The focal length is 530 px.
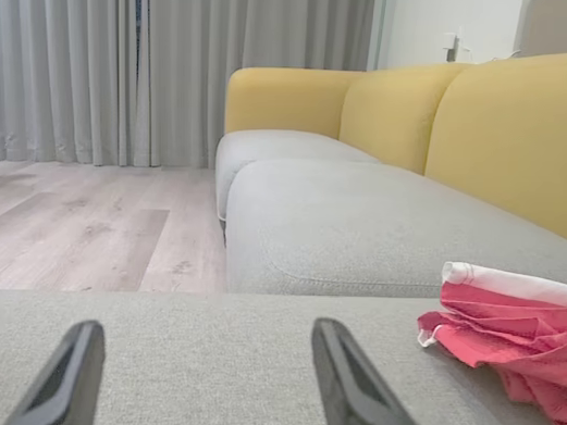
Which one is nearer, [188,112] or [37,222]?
[37,222]

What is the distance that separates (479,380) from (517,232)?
638 millimetres

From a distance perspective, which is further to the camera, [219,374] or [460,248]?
[460,248]

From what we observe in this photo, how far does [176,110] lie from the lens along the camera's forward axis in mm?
3770

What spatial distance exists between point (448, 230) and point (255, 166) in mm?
802

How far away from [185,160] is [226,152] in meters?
1.649

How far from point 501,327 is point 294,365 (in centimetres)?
13.5

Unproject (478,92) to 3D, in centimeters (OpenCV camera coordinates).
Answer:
(50.5, -30.8, 154.8)

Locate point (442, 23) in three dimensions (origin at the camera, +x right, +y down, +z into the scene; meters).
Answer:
(0.689, -0.826, 2.622)

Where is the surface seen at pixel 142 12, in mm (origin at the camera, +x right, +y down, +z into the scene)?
(-937, -1311, 3620)

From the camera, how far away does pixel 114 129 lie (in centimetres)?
373.0

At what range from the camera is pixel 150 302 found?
471 mm

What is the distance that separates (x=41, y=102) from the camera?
3621mm

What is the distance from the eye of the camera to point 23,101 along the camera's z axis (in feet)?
11.823

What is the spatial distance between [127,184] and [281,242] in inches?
93.89

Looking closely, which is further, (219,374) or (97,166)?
(97,166)

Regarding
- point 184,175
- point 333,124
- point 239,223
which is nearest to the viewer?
point 239,223

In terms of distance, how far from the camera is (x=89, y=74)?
3.626 metres

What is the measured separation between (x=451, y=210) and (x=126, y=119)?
3.091 meters

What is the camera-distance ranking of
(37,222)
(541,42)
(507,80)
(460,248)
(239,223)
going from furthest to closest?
(37,222) → (541,42) → (507,80) → (239,223) → (460,248)

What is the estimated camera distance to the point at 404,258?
771mm

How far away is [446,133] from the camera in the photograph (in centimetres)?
169.2

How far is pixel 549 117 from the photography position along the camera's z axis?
3.918ft
